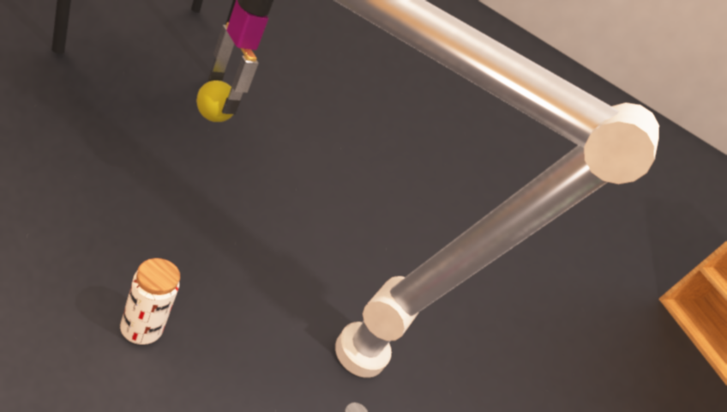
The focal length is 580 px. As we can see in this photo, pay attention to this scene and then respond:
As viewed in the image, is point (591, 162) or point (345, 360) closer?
point (591, 162)

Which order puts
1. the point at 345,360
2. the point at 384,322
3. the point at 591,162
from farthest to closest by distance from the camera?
1. the point at 345,360
2. the point at 384,322
3. the point at 591,162

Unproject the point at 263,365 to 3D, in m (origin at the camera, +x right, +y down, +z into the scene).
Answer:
(-0.174, 0.277, 1.004)

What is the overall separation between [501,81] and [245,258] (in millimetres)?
648

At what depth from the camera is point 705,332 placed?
169.9 cm

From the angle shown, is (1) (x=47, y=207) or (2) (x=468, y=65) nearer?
(2) (x=468, y=65)

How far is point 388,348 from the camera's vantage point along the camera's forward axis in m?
1.10

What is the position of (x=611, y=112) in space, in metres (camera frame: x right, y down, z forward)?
(0.308, -0.117, 0.718)

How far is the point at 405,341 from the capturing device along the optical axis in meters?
1.19

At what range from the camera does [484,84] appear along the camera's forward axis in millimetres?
764

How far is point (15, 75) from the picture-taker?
49.67 inches

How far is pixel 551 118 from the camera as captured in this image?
736 mm

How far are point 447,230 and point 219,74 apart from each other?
0.76 m

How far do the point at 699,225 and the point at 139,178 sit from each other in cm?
212.0

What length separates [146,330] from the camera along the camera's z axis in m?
0.91

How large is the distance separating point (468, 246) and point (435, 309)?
45.5 cm

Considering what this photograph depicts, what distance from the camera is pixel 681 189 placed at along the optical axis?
251.3 centimetres
